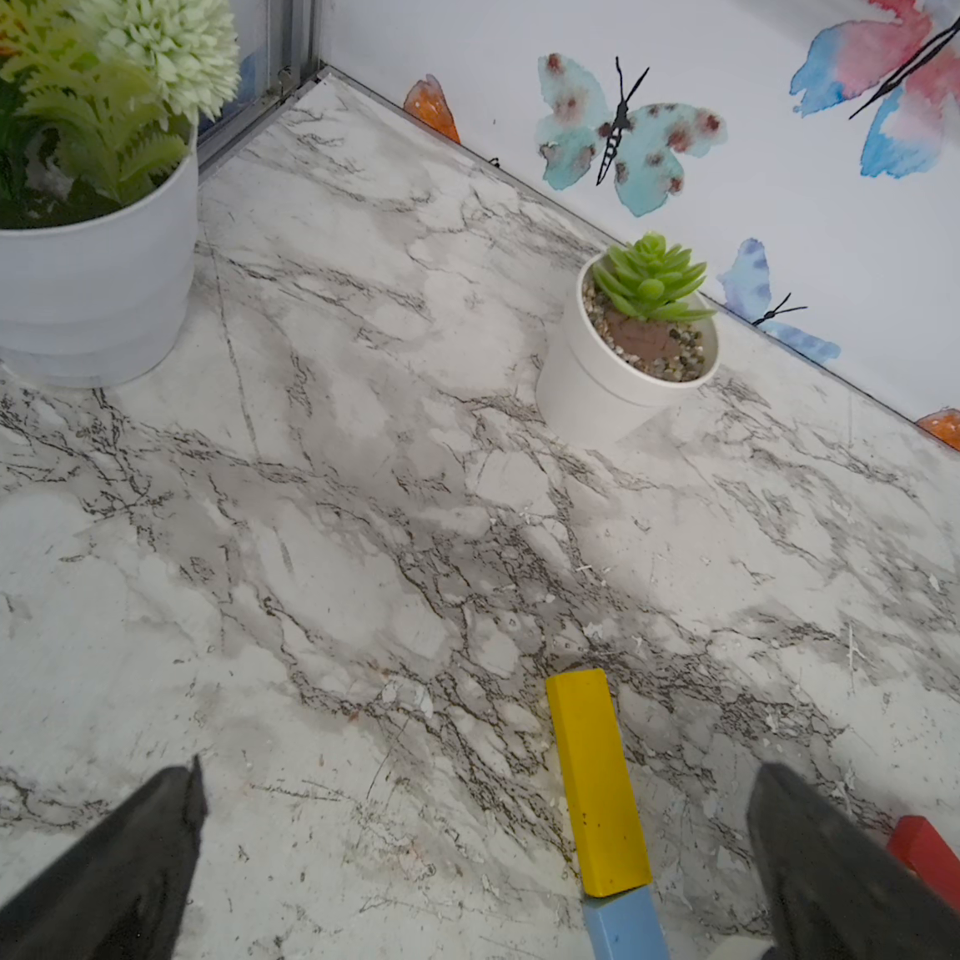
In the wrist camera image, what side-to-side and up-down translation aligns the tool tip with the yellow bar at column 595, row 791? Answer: 63 mm to the right and 162 mm down.
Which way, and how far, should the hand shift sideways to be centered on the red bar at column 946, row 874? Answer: 262 mm to the right.
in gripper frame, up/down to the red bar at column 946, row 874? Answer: 233 mm down.
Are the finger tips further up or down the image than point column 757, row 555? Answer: Down.
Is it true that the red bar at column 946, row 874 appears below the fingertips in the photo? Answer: Yes.
